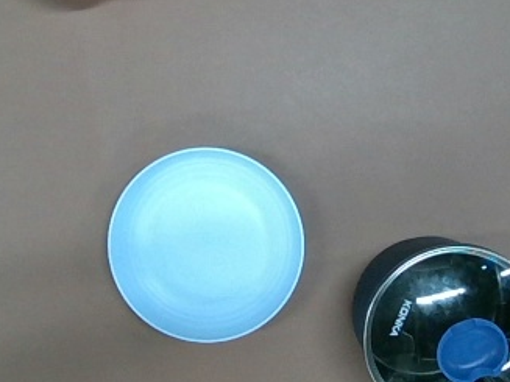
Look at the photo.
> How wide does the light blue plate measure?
200 mm
